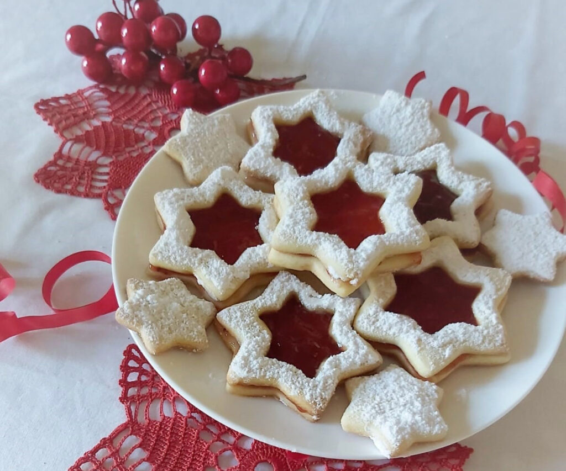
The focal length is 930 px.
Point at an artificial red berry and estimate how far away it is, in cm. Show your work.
Position in the image: (164, 32)
Endpoints: (157, 17), (172, 47)
Size in pixels = √((172 − 157)² + (47 − 17)²) = 34 px
Physical size ≈ 1.9 cm
Depth = focal length × physical size / size in pixels = 930 × 1.9 / 34 = 52.0 cm
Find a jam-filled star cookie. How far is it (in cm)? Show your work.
Position in the image: (294, 345)
Endpoints: (219, 332), (380, 359)
Size in pixels = √((380 − 219)² + (359 − 332)²) = 163 px
Physical size ≈ 7.6 cm
Depth = focal length × physical size / size in pixels = 930 × 7.6 / 163 = 43.4 cm
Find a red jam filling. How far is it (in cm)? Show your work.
Position in the image: (433, 300)
Endpoints: (397, 292), (471, 306)
Size in pixels = √((471 − 397)² + (306 − 292)²) = 75 px
Physical size ≈ 3.6 cm
Depth = focal length × physical size / size in pixels = 930 × 3.6 / 75 = 44.6 cm
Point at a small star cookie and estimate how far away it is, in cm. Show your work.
Position in the image: (393, 409)
Endpoints: (350, 402), (445, 423)
Size in pixels = √((445 − 350)² + (423 − 402)²) = 97 px
Physical size ≈ 4.3 cm
Depth = focal length × physical size / size in pixels = 930 × 4.3 / 97 = 41.2 cm
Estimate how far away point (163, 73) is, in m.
0.54
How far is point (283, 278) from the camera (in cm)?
45.2
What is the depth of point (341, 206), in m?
0.46
